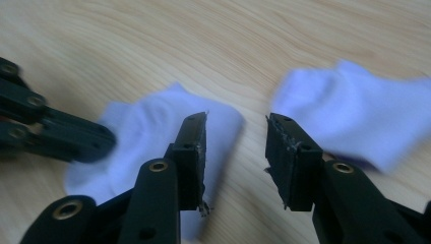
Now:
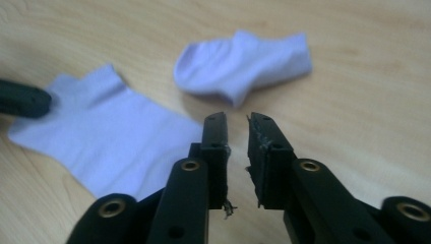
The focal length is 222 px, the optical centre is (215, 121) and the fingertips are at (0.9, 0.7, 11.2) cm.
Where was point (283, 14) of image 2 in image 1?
[394, 45]
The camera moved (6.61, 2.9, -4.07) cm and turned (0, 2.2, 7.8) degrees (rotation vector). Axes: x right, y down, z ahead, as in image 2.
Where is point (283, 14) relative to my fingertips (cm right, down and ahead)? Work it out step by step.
In image 1: (394, 45)
Lens distortion: small
Without the rotation = (394, 45) rotated by (0, -2.2, -7.8) degrees = (369, 25)
Disparity in x = 369 - 283 = 86 px
Pixels from centre = 369 - 215 = 154 px
Depth = (focal length * move right - pixels from centre * move ahead) / disparity = (222 * 6.61 - 154 * (-4.07)) / 86 = (1467.42 - (-626.78)) / 86 = 2094.2 / 86 = 24.4 cm
Right of the camera = (x - centre x) * depth / focal length = (283 - 215) * 24.4 / 222 = 7.5 cm
Down from the camera = (y - centre y) * depth / focal length = (14 - 121) * 24.4 / 222 = -11.8 cm
Offset = (right, down, depth) - fingertips = (7.5, -11.8, 24.4) - (0.9, 0.7, 11.2) = (6.6, -12.5, 13.2) cm
Is that point where the fingertips would close? no
